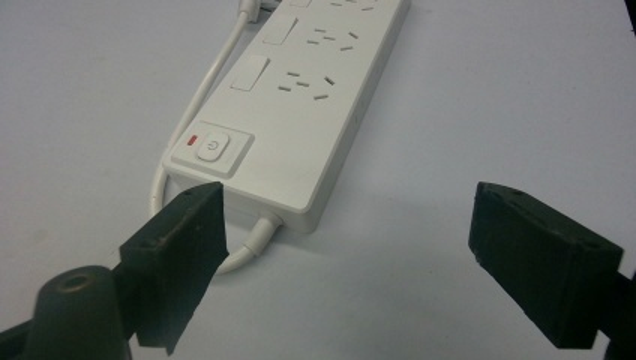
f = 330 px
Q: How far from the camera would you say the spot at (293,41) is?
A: 8.4 inches
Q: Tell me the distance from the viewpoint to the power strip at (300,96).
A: 7.4 inches
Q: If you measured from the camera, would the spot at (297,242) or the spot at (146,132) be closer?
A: The spot at (297,242)
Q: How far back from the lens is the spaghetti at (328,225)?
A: I don't see any spaghetti in this image.
